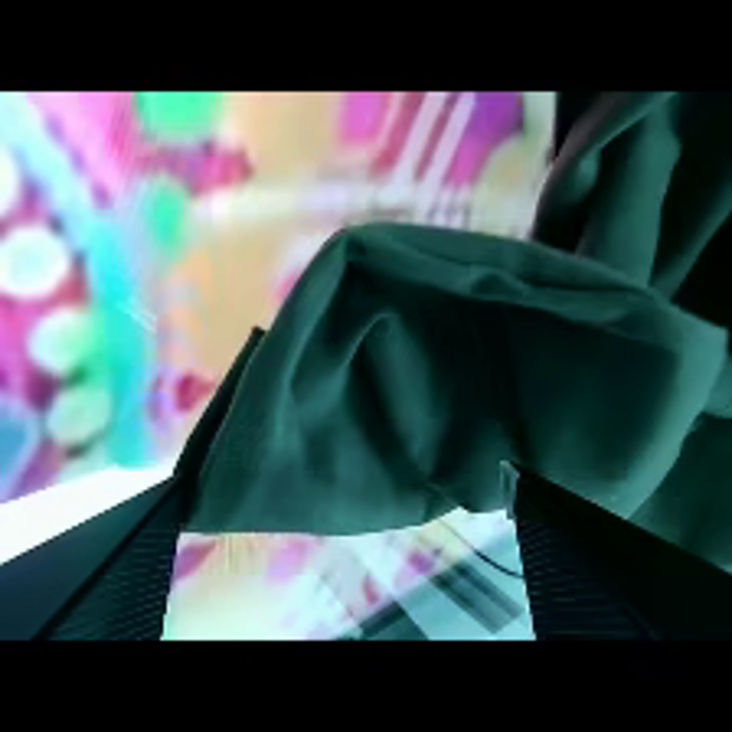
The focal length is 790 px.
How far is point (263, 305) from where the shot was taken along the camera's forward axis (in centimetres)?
22.6

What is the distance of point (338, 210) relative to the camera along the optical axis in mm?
226

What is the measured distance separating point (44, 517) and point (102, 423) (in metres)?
0.031

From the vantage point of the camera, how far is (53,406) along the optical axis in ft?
0.660

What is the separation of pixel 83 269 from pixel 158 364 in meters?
0.036

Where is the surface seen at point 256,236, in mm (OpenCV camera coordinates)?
(-23, -39, 214)

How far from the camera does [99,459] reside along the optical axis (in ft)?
0.709

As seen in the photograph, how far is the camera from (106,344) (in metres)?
0.202

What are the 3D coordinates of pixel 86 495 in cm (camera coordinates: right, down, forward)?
(-7.1, 3.2, 21.8)

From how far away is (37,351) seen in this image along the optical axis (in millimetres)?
192

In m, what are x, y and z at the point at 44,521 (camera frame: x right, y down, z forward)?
(-0.081, 0.039, 0.213)

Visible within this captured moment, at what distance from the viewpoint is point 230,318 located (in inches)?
8.72

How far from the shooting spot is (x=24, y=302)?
7.26 inches

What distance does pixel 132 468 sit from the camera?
0.733 feet
